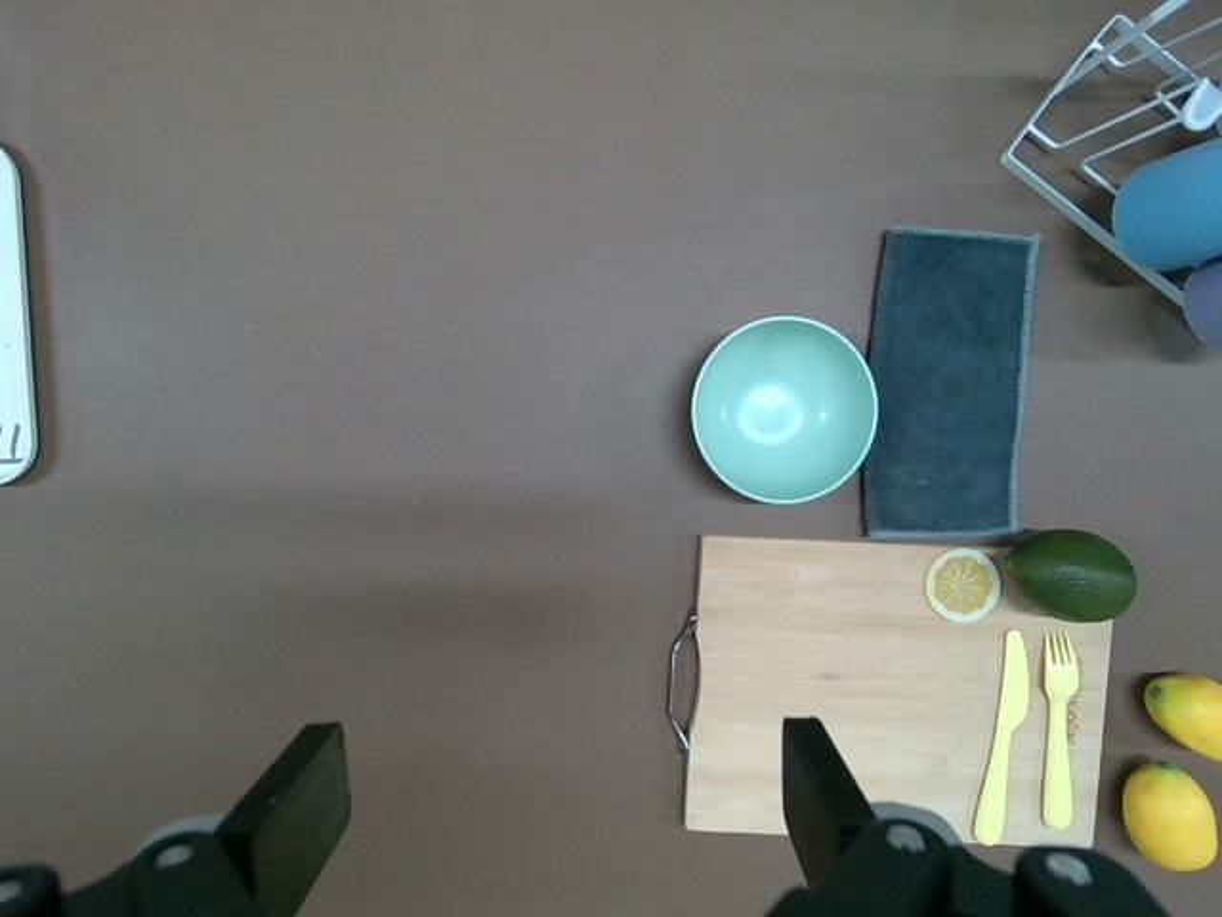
(1) Starting from the middle of the photo, should the arm slide left or right to touch the grey cloth at pixel column 951, row 304?
(A) left
(B) right
Solution: B
(2) I want a half-size crop that excludes the grey cloth at pixel column 951, row 304. Which half do I discard, right or left?
(A) right
(B) left
Solution: A
